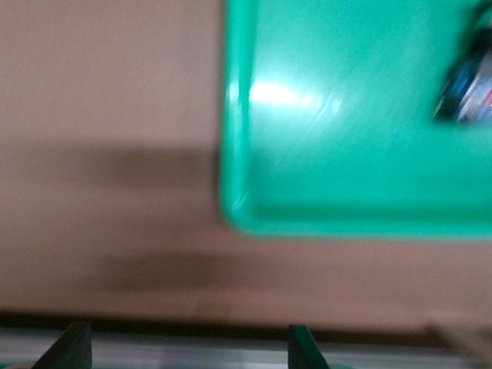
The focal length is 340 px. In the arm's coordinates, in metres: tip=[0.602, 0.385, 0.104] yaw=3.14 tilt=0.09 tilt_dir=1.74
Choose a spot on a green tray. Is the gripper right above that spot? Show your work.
Green tray: at (338, 150)
Spot straight below the gripper: (197, 257)
Offset right in the image ≈ 0.107 m
Offset up in the image ≈ 0.083 m
Image right, in the arm's axes = (cos(yaw), sin(yaw)) = (cos(3.14), sin(3.14)) = (-1.000, 0.002)
Image up, in the arm's axes = (-sin(yaw), cos(yaw)) = (-0.002, -1.000)
Move = offset right × image right + offset up × image up = 0.107 × (-1.000, 0.002) + 0.083 × (-0.002, -1.000) = (-0.107, -0.083) m
Target = tip + move = (0.602, 0.385) + (-0.107, -0.083) = (0.495, 0.302) m
Length of the move = √((-0.107)² + (-0.083)²) = 0.135 m
Lined up (within 0.02 m)? 0.135 ≥ 0.02, so no
